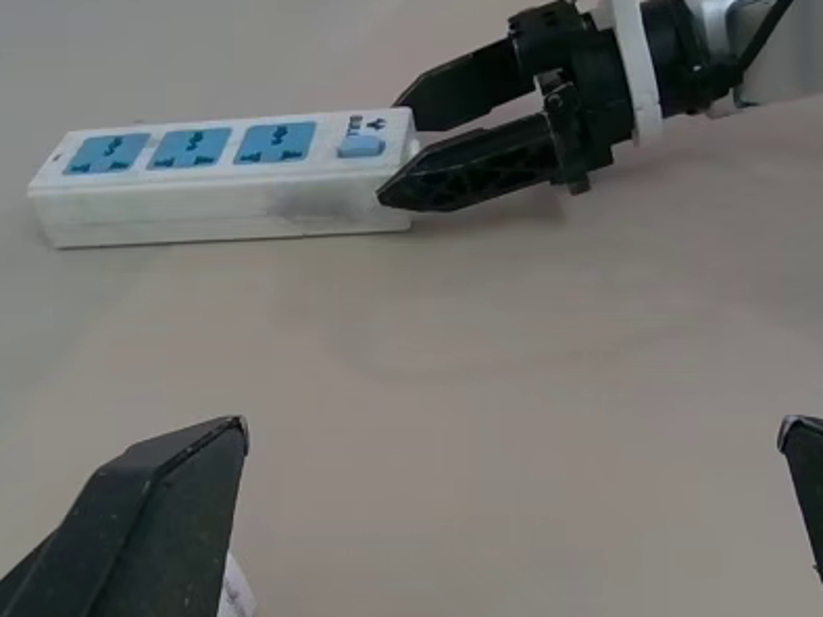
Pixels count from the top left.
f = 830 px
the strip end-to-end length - 6in
